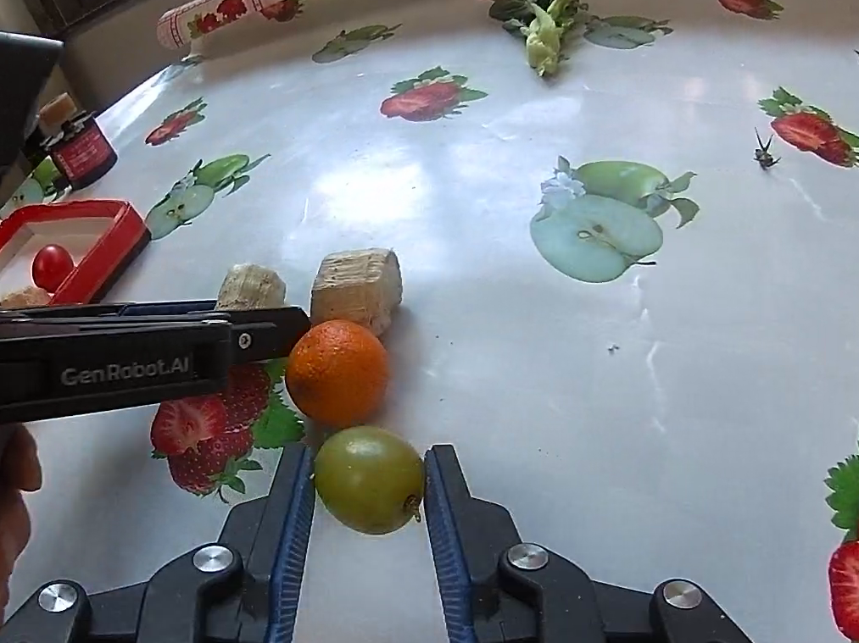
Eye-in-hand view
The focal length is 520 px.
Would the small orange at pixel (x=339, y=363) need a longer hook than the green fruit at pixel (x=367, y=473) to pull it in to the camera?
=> yes
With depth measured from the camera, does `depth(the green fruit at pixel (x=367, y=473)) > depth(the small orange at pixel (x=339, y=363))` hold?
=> no
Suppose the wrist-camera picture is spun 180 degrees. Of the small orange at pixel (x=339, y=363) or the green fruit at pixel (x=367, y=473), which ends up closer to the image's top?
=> the green fruit
